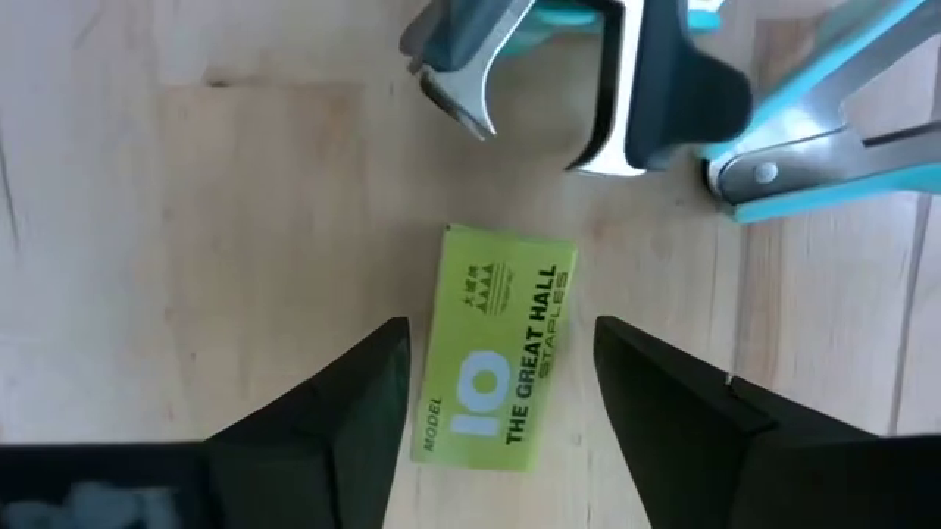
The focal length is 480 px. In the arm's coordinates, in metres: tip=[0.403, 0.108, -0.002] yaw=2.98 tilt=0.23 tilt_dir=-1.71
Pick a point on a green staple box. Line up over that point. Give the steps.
Green staple box: at (493, 369)
Spot straight below the gripper: (515, 345)
Offset right in the image ≈ -0.005 m
Offset up in the image ≈ -0.003 m
Image right, in the arm's axes = (cos(yaw), sin(yaw)) = (cos(2.98), sin(2.98)) = (-0.987, 0.161)
Image up, in the arm's axes = (-sin(yaw), cos(yaw)) = (-0.161, -0.987)
Move = offset right · image right + offset up · image up = -0.005 · (-0.987, 0.161) + (-0.003) · (-0.161, -0.987) = (0.005, 0.002) m
New position = tip + move = (0.403, 0.108) + (0.005, 0.002) = (0.408, 0.110) m
Length of the move = √(0.005² + 0.002²) = 0.005 m
Lined up to begin with (within 0.02 m)? 0.005 < 0.02, so yes
